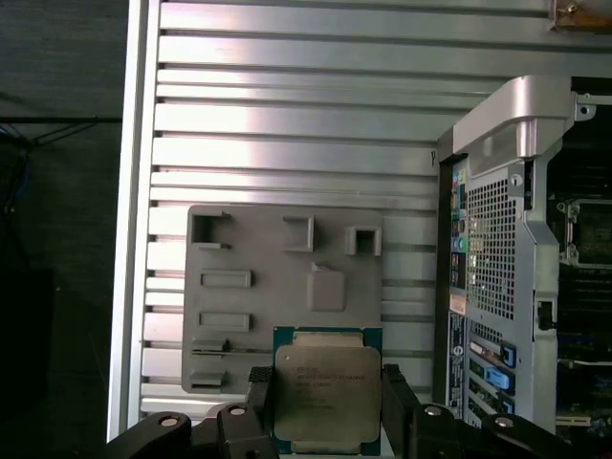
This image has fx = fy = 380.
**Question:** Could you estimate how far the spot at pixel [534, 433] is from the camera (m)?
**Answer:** That's 0.101 m.

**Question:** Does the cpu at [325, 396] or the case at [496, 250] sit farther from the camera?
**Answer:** I think the case.

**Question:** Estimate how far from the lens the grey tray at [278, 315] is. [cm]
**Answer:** The grey tray at [278, 315] sits about 42.0 cm away.

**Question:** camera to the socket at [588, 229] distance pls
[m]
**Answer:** Approximately 0.406 m.

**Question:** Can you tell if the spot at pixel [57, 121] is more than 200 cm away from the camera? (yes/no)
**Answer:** no

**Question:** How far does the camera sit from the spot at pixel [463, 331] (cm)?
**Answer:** It's 39.2 cm away.

